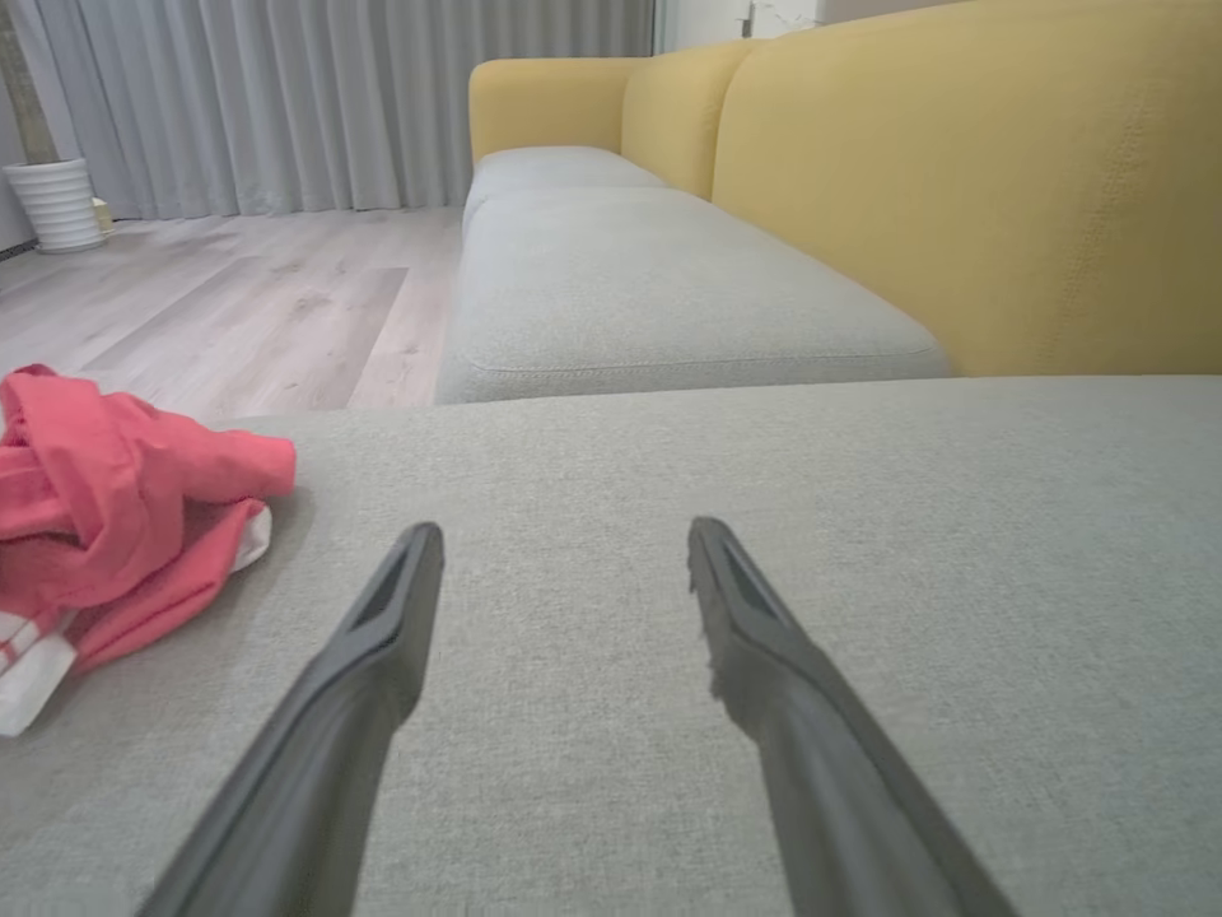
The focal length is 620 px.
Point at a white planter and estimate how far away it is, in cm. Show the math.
Location: (49, 186)
Edges: (27, 212), (92, 196)
Size in the image = √((92 − 27)² + (212 − 196)²) = 67 px
Real size ≈ 27.5 cm
Distance from the camera = focal length × real size / size in the image = 620 × 27.5 / 67 = 254.5 cm
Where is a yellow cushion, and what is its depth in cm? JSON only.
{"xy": [1067, 167], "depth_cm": 57.3}
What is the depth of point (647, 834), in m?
0.194
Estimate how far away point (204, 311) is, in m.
1.954
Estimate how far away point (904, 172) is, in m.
0.809
